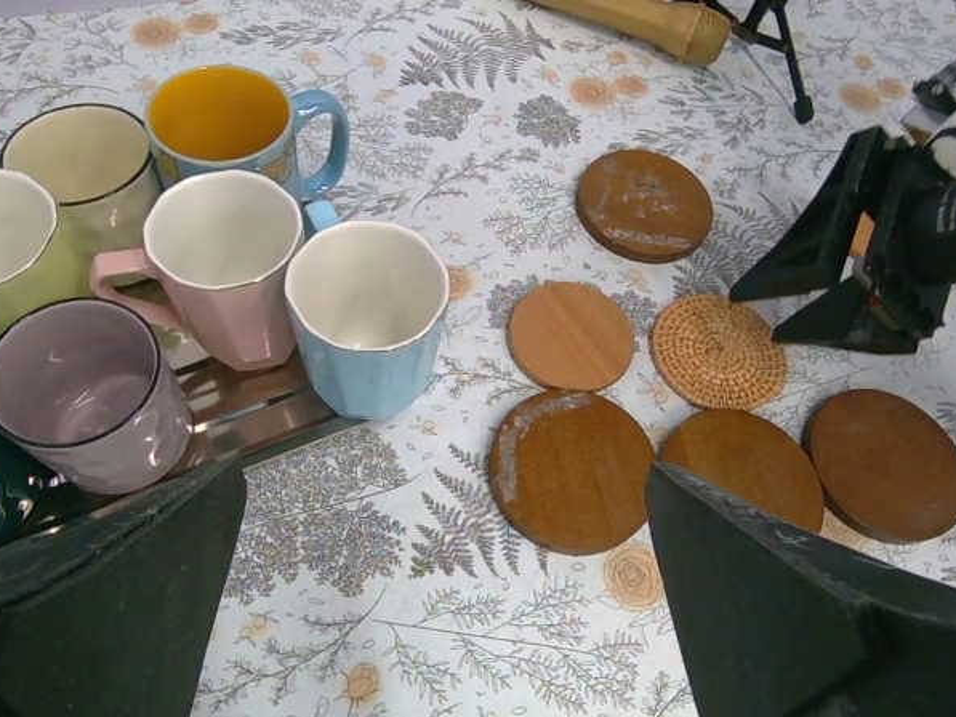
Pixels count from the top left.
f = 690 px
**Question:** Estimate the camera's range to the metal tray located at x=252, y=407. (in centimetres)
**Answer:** 44.2

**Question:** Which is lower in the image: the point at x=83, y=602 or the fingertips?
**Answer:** The point at x=83, y=602.

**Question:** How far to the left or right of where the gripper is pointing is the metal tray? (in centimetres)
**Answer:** left by 12.7

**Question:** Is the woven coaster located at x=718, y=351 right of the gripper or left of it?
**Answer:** right

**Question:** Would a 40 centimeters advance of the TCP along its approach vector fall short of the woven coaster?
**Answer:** No.

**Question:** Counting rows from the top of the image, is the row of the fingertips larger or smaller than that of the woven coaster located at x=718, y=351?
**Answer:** Larger.

